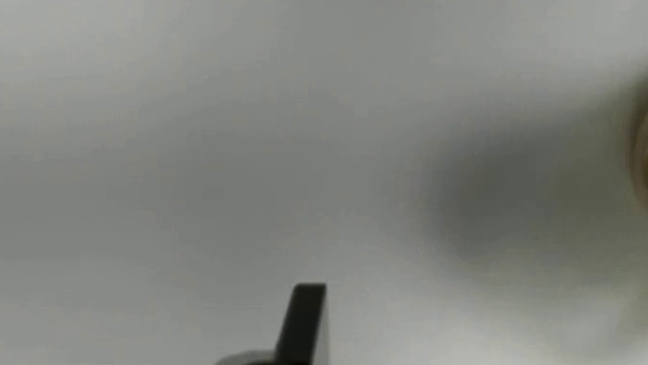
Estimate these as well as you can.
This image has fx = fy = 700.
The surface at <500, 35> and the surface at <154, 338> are 8.4 in apart.
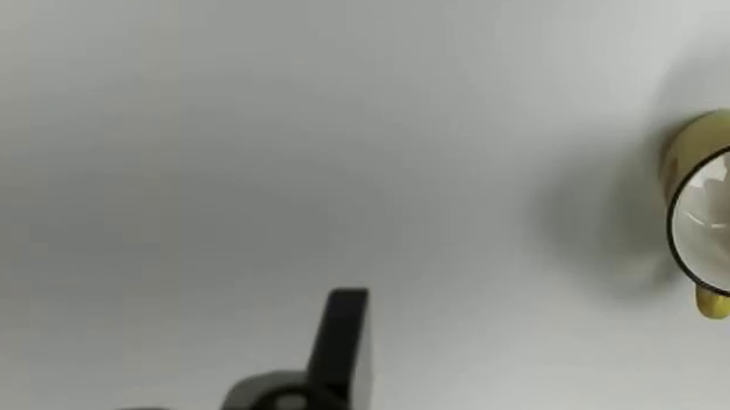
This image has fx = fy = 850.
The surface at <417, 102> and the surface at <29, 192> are 11.7 in apart.
